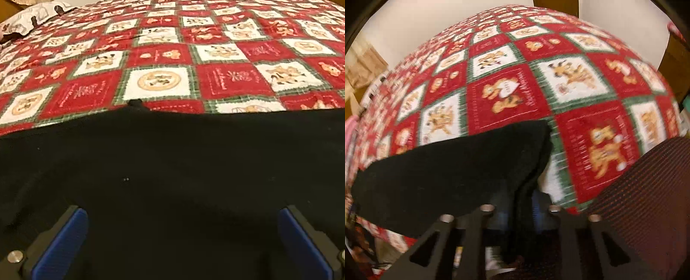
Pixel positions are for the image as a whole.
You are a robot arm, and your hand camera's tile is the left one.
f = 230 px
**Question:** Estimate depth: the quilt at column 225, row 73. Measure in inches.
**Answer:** 11 inches

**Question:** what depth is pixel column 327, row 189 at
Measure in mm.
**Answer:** 137 millimetres

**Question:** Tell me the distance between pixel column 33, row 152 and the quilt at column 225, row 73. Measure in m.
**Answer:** 0.24 metres

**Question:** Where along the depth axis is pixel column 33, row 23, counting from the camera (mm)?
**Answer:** 840 millimetres

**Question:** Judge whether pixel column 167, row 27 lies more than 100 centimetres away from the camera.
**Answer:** no

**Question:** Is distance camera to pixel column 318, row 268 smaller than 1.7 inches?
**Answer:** no

